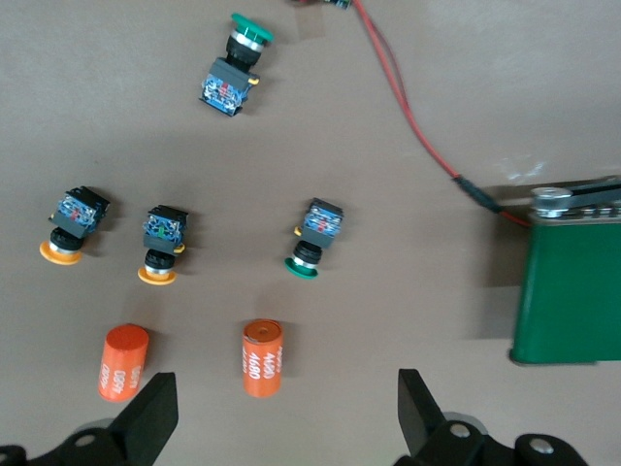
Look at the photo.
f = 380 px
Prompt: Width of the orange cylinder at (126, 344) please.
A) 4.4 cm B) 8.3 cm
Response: A)

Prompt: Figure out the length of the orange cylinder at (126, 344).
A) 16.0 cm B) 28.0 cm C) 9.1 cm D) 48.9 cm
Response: C)

